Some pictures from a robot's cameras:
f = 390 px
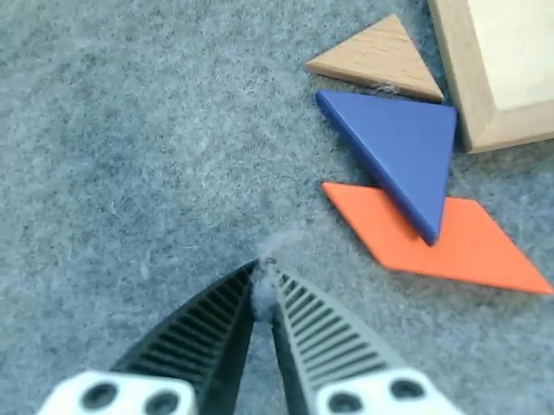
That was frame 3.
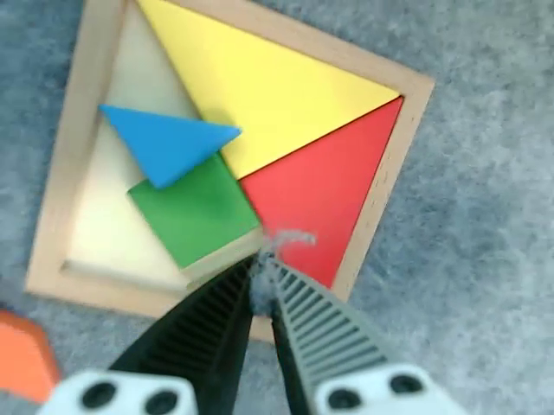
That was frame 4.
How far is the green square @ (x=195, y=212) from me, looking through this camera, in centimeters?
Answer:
approx. 14.3 cm
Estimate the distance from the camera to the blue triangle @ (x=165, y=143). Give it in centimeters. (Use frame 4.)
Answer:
approx. 13.1 cm
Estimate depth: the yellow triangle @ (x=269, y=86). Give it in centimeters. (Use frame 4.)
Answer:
approx. 13.8 cm
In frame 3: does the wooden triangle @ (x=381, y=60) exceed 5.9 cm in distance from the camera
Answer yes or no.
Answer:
yes
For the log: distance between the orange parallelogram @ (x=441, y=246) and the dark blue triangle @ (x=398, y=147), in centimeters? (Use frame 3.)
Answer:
approx. 3.3 cm
